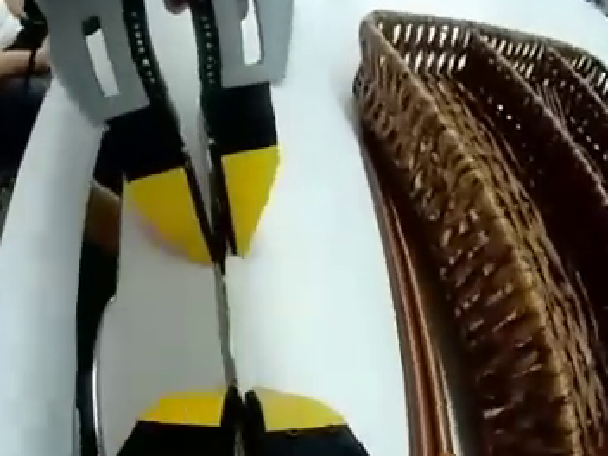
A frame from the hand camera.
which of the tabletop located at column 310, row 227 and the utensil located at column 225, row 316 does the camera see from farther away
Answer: the tabletop
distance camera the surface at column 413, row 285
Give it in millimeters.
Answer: 155 mm, roughly.
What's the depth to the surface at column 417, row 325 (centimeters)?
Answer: That's 14.5 cm.
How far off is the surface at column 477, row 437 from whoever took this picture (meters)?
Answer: 0.121 m from the camera.
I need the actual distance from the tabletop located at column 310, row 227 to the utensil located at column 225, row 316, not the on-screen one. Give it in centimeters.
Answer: Close to 5.7 cm.
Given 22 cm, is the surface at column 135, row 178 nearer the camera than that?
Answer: yes
